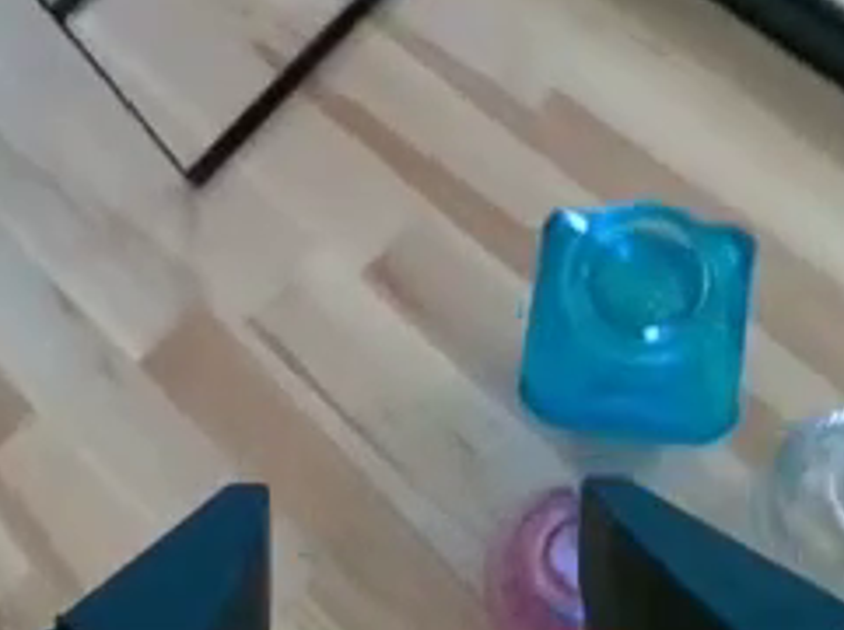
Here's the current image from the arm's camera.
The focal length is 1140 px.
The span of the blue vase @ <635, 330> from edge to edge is 6.3 centimetres.
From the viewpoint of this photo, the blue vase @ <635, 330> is 33.9 centimetres away.
